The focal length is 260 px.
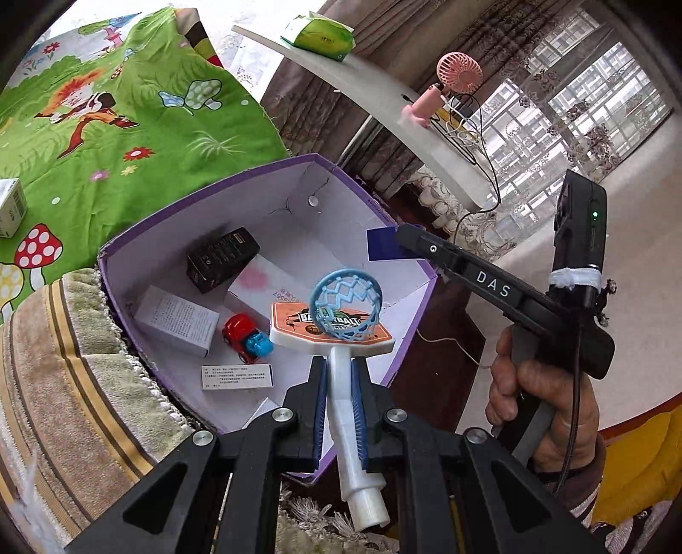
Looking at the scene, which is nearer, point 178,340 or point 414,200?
point 178,340

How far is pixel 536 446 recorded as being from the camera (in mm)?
119

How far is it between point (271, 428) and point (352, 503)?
0.124 ft

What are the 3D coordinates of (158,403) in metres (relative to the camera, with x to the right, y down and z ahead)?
(-0.095, 0.058, 0.107)

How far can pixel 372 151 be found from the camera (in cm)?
127.0

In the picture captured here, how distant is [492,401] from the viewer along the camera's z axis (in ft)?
0.509

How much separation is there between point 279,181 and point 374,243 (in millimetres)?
178

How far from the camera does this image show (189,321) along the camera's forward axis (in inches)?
8.96

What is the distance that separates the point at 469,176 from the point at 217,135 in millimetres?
419

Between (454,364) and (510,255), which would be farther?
(510,255)

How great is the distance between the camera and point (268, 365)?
0.841 feet

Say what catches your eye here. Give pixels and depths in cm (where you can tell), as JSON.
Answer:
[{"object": "black box", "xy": [222, 258], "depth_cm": 27.2}, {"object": "purple box", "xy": [205, 200], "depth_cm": 21.9}, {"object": "striped cushion", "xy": [64, 384]}, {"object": "toy basketball hoop", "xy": [337, 315]}]

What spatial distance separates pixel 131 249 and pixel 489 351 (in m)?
1.492

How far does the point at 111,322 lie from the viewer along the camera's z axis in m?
0.120

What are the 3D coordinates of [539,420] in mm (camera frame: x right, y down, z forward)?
(135, 84, 120)

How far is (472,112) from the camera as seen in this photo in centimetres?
63.5

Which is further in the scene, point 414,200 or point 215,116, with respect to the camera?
point 414,200

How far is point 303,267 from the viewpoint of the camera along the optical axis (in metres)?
0.375
